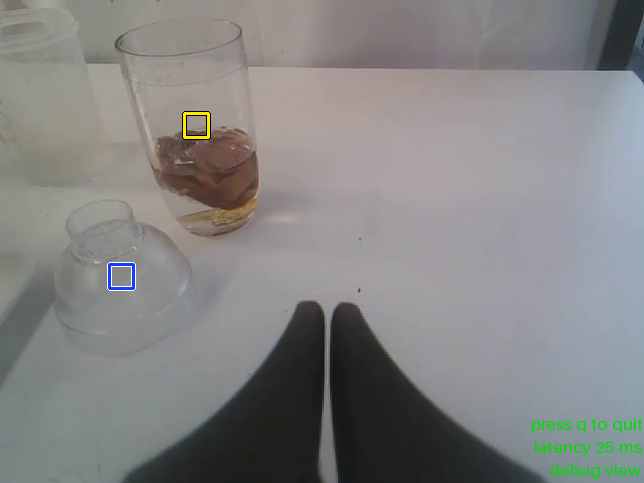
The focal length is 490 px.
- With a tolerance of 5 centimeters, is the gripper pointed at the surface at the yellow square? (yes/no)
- no
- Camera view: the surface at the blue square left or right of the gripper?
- Left.
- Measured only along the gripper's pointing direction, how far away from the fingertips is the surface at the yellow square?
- Approx. 24.5 centimeters.
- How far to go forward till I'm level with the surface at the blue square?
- 17.6 centimeters.
